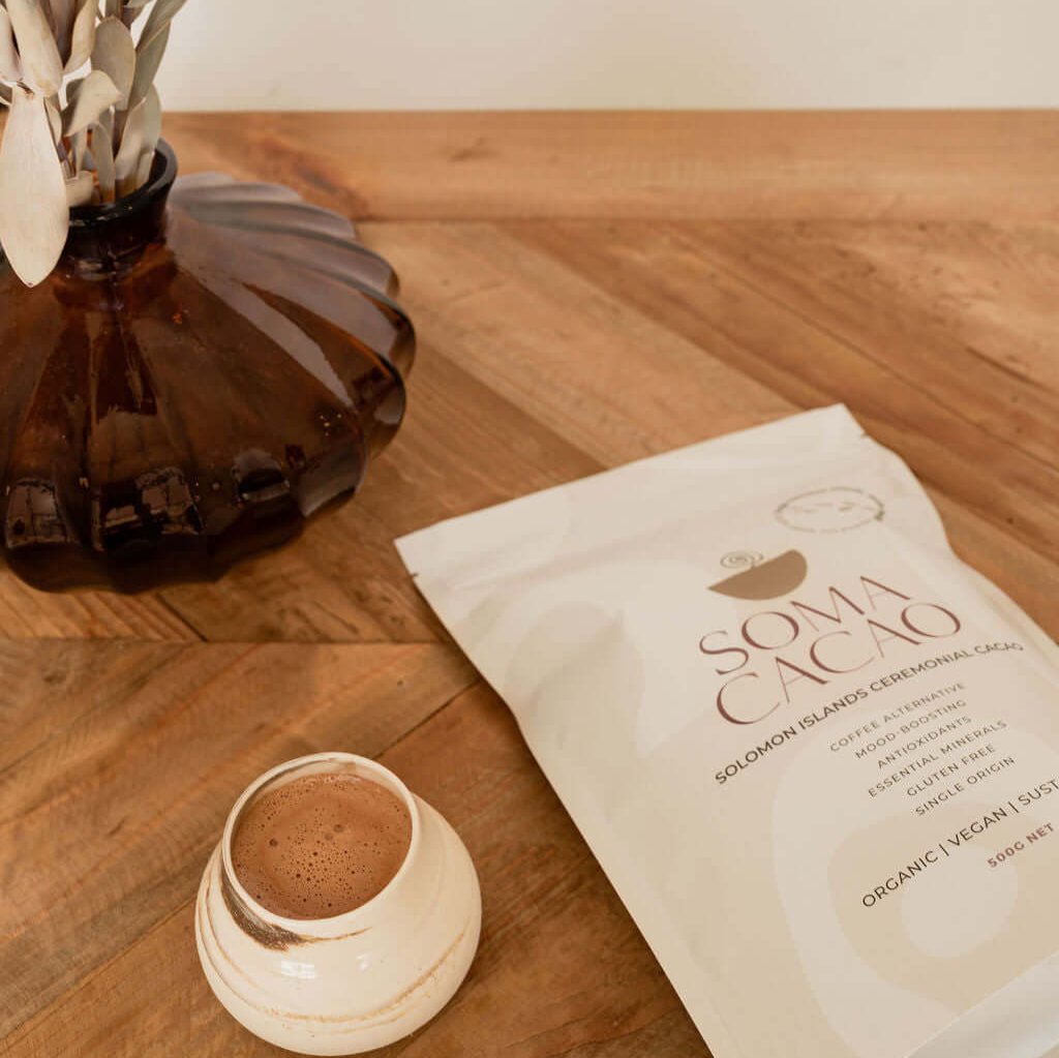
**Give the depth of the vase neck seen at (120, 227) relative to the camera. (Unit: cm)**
Around 72.7 cm.

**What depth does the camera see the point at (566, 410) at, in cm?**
Around 89.6 cm.

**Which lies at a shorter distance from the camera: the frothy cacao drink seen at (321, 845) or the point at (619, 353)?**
The frothy cacao drink seen at (321, 845).

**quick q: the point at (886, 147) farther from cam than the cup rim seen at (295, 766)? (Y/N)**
Y.

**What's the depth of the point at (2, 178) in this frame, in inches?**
Around 26.2 in.

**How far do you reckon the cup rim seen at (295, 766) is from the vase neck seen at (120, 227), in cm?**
Around 20.8 cm.

